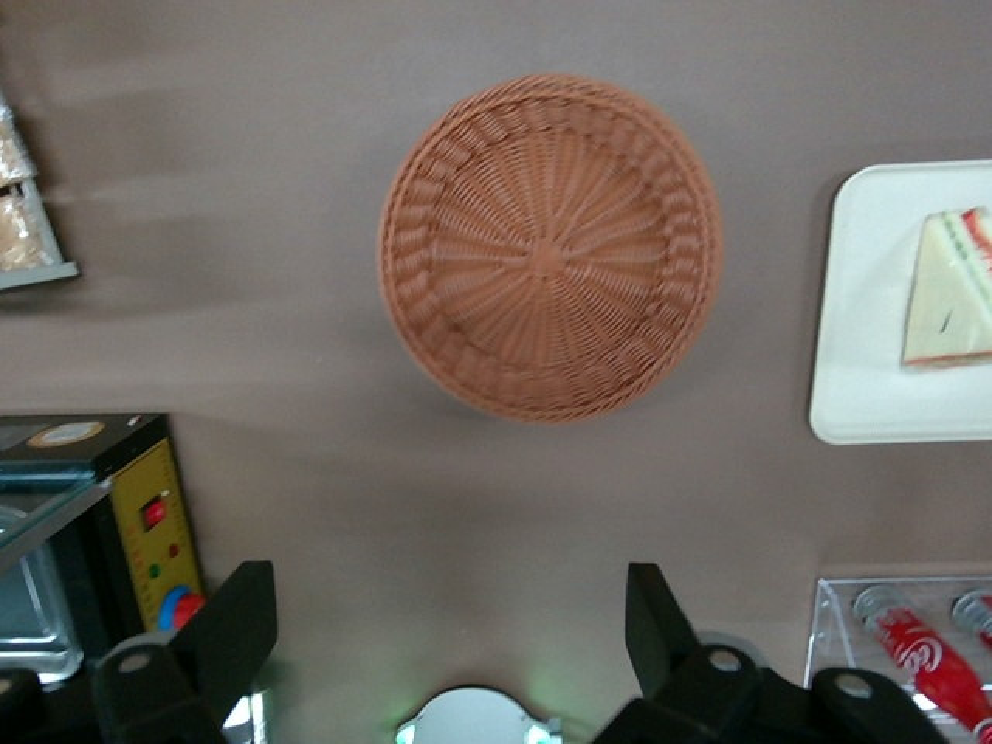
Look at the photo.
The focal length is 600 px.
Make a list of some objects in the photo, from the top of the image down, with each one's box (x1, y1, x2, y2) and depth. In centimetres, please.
1. round wicker basket: [380, 74, 722, 422]; 54.8 cm
2. gray rack: [0, 95, 79, 290]; 55.3 cm
3. white rectangular tray: [809, 160, 992, 445]; 59.5 cm
4. red soda bottle: [852, 586, 992, 744]; 56.9 cm

